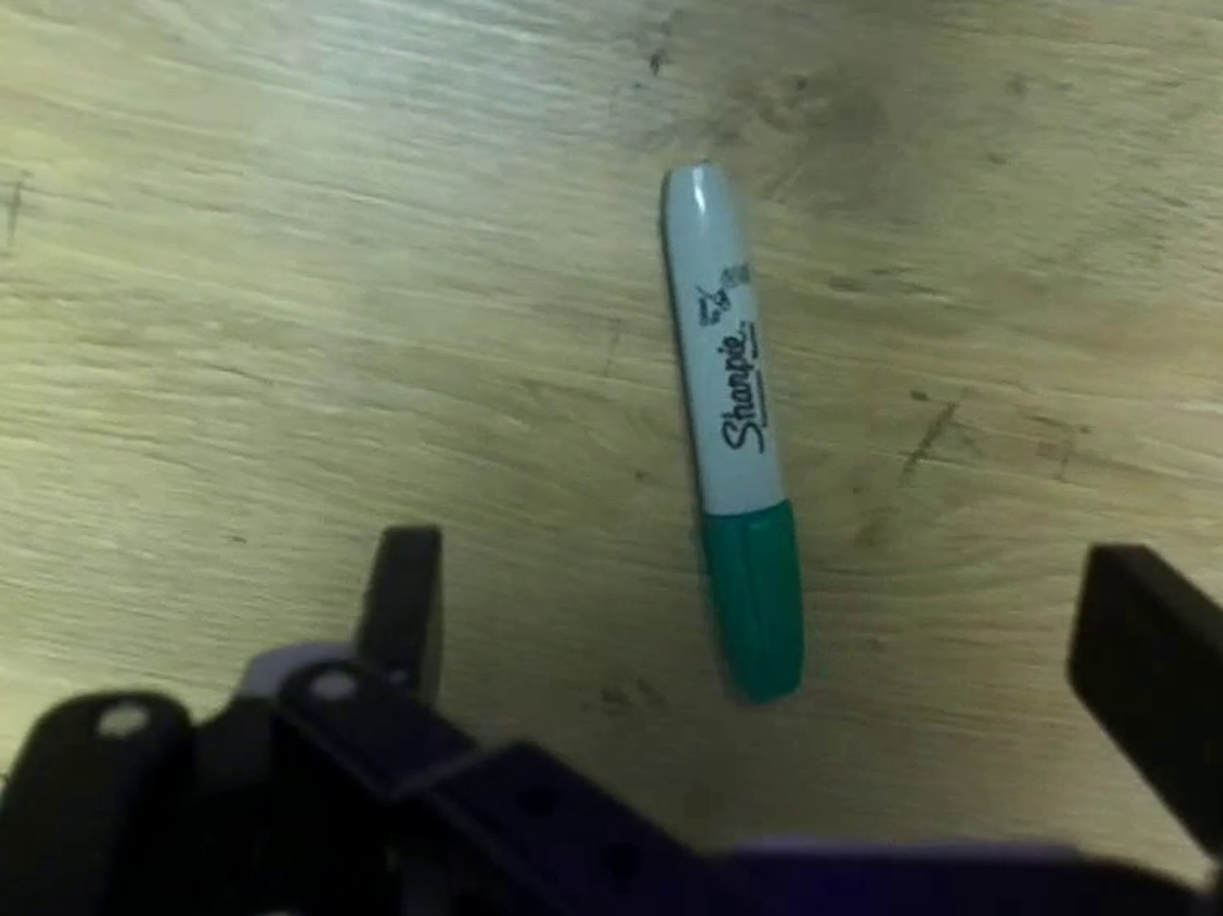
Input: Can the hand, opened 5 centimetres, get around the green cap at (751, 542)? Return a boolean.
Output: true
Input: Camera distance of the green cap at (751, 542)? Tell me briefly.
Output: The camera sees the green cap at (751, 542) at a depth of 11.7 inches.
